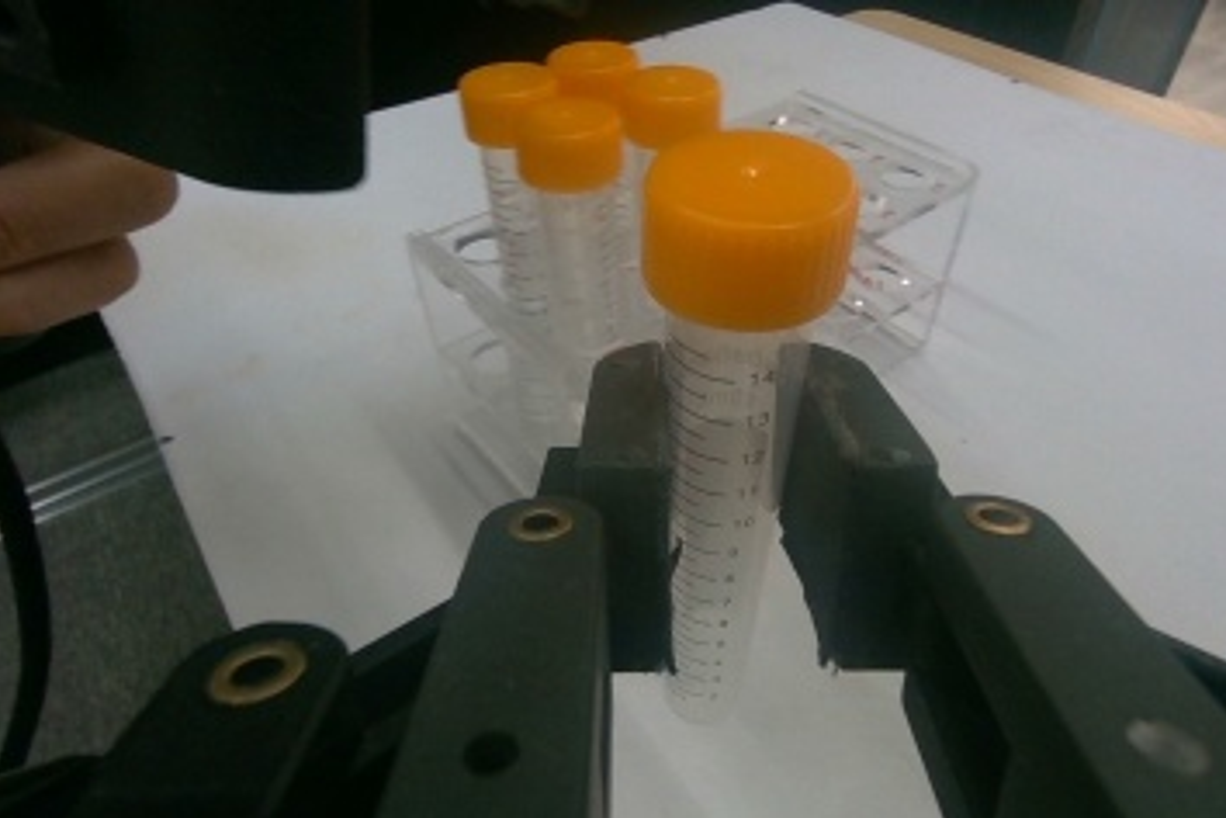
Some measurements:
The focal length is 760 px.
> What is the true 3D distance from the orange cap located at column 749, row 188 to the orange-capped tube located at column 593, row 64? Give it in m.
0.117 m
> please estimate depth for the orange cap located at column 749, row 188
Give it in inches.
2.4 in
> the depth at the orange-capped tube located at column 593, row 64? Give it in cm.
16.1 cm
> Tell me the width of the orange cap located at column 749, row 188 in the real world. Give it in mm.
17 mm
